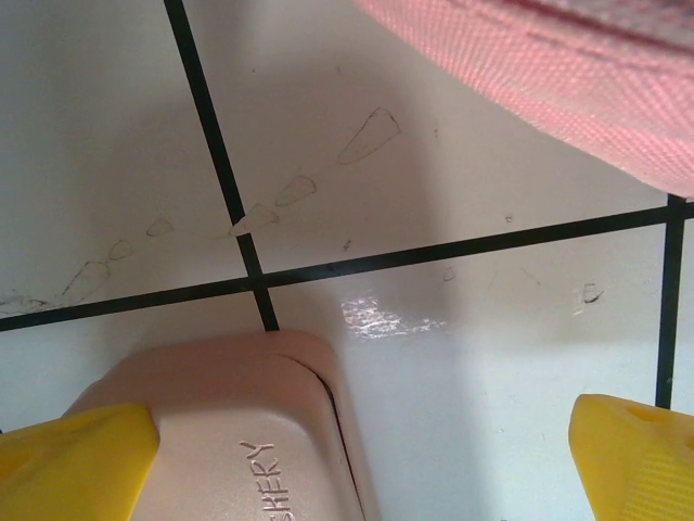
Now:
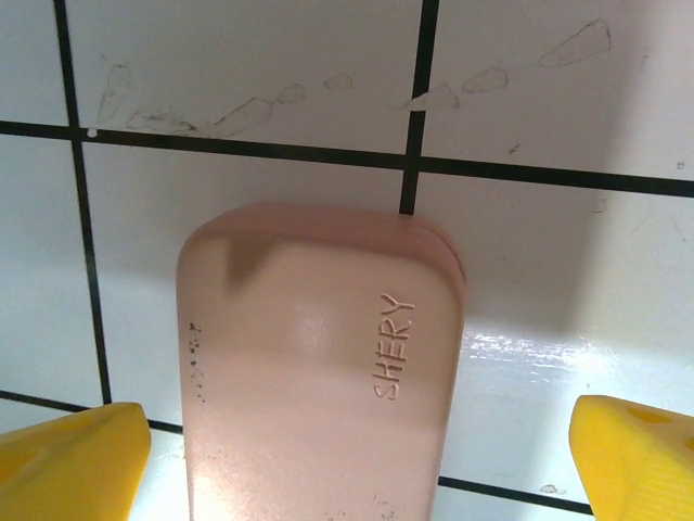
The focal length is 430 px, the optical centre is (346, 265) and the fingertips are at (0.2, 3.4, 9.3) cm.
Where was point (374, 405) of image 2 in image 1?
out of view
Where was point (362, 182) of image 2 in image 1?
[219, 311]
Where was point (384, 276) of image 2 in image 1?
[233, 427]
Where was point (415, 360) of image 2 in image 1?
[297, 489]
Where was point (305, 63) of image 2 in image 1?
[120, 219]
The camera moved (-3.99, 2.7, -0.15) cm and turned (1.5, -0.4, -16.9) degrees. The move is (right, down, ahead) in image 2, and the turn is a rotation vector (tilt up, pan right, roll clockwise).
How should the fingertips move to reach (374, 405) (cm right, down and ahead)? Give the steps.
In image 1: out of view, so can't triangulate
Depth ~ 10.3 cm
Right of the camera = (x - centre x) * depth / focal length = (374 - 346) * 10.3 / 430 = 0.7 cm
Down from the camera = (y - centre y) * depth / focal length = (405 - 265) * 10.3 / 430 = 3.4 cm
From the fingertips = (right, down, depth) - fingertips = (0.7, 3.4, 10.3) - (0.2, 3.4, 9.3) = (0.5, 0.0, 1.0) cm
If I closed now, would that point be between the fingertips? maybe
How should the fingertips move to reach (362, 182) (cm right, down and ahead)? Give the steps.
In image 1: (219, 311)
Lens distortion: small
With the camera's turn undone = (219, 311) rotated by (-1.5, 0.4, 16.9) degrees = (212, 284)
Shift in x = 212 - 362 = -150 px
Pixels from centre = 212 - 346 = -134 px
Depth = (focal length * move right - pixels from centre * move ahead) / shift = (430 * (-3.99) - (-134) * (-0.15)) / (-150) = (-1715.7 - 20.1) / (-150) = -1735.8 / (-150) = 11.6 cm
Right of the camera = (x - centre x) * depth / focal length = (362 - 346) * 11.6 / 430 = 0.4 cm
Down from the camera = (y - centre y) * depth / focal length = (182 - 265) * 11.6 / 430 = -2.2 cm
From the fingertips = (right, down, depth) - fingertips = (0.4, -2.2, 11.6) - (0.2, 3.4, 9.3) = (0.2, -5.6, 2.3) cm
If I closed now, would that point be between the fingertips? no
